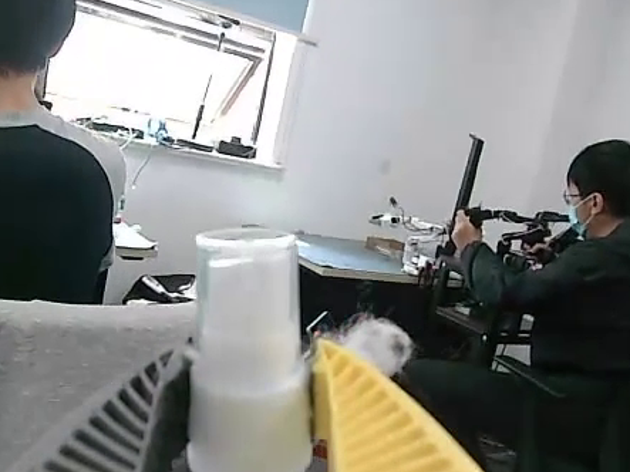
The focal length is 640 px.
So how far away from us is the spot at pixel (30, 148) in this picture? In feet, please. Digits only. 2.8
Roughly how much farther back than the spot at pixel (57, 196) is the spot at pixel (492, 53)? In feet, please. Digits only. 8.1
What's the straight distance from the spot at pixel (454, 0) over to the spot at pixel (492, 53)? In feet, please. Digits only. 1.2
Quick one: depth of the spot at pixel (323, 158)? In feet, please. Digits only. 10.1
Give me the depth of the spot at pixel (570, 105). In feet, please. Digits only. 10.4
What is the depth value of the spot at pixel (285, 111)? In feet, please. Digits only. 9.6
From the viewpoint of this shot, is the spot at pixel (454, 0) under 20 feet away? yes
